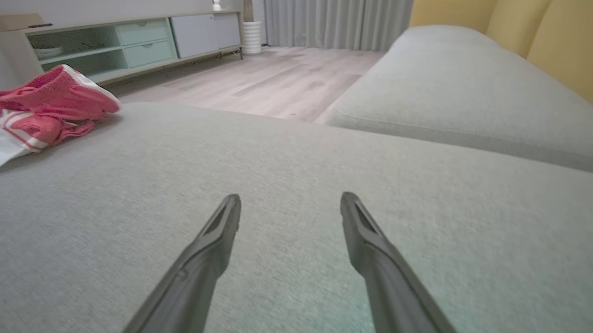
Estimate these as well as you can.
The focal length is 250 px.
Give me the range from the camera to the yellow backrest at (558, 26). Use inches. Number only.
35.7
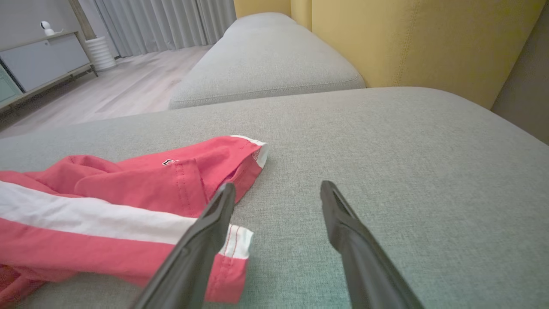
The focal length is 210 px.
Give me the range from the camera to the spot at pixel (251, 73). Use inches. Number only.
22.8
